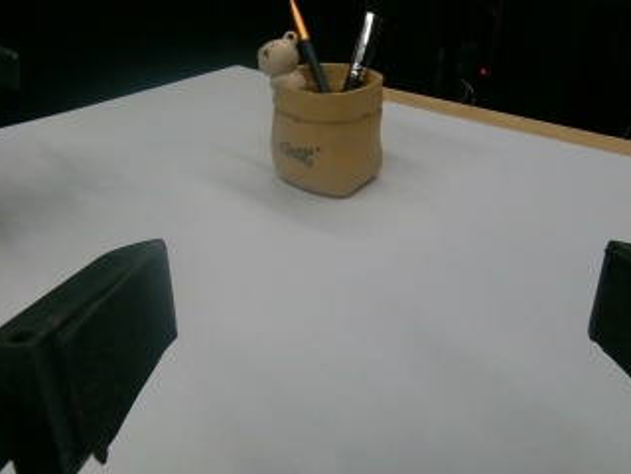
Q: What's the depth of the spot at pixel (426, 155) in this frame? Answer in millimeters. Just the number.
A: 365
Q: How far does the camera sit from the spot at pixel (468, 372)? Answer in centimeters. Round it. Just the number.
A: 19
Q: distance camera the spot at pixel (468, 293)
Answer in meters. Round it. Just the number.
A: 0.23
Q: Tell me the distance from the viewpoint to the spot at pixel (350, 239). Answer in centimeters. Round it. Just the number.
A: 27
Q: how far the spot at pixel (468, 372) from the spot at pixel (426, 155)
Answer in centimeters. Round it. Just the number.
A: 22
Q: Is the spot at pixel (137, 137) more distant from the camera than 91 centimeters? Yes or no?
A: No.
